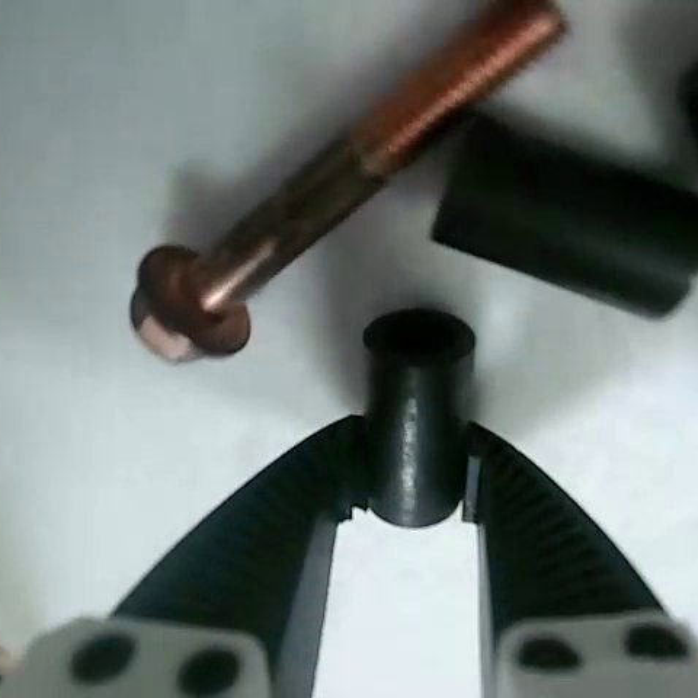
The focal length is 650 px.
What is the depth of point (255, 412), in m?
0.127
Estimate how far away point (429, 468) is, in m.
0.113
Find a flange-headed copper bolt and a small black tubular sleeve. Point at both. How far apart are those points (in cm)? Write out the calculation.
Flange-headed copper bolt: at (346, 159), depth ≈ 8.9 cm
Small black tubular sleeve: at (418, 391), depth ≈ 10.3 cm
Gap across the image ≈ 3.4 cm
Depth gap = 10.3 − 8.9 = 1.4 cm
Total distance = √(gap across the image² + depth gap²) = √(3.4² + 1.4²) = 3.7 cm
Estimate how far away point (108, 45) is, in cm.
9.4
